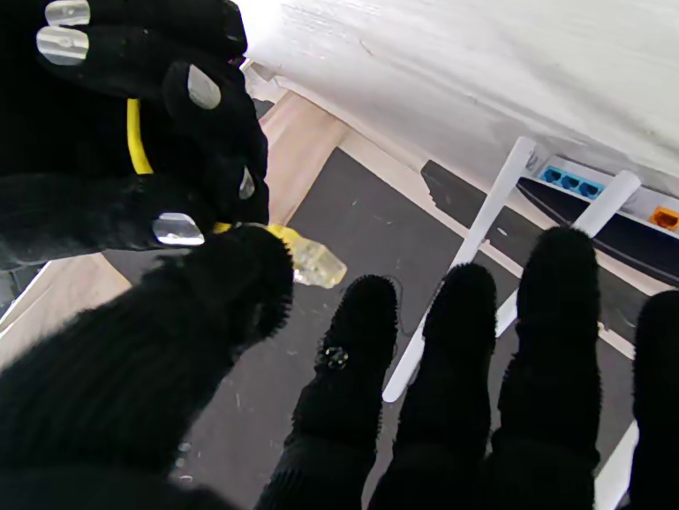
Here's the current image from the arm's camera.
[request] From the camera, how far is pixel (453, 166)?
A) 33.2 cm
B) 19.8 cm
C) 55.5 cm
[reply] C) 55.5 cm
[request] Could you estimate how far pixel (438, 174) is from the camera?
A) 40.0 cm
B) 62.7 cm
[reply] B) 62.7 cm
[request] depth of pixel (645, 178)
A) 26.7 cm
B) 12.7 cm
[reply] A) 26.7 cm
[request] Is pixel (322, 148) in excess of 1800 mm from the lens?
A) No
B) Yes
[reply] A) No
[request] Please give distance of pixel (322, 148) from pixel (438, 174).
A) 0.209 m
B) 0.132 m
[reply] A) 0.209 m
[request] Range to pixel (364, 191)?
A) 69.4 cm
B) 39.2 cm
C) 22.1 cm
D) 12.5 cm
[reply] A) 69.4 cm
